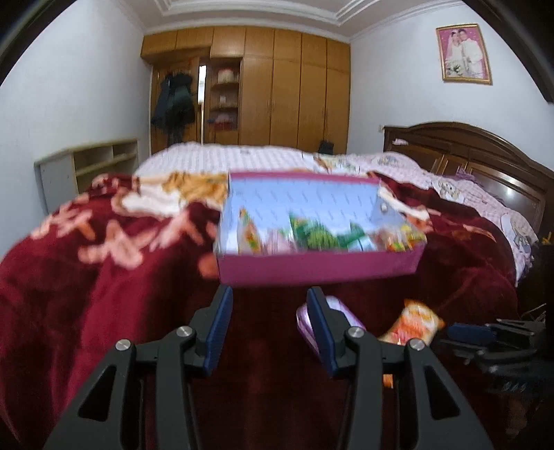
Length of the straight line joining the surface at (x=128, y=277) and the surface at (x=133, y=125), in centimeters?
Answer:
303.8
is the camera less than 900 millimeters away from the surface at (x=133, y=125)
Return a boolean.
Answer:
false
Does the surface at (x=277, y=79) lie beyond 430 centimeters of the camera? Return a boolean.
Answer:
false
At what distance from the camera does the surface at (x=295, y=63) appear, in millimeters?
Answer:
2260
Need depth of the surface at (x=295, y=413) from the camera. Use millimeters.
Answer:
102
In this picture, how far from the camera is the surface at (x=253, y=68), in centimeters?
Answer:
222.5
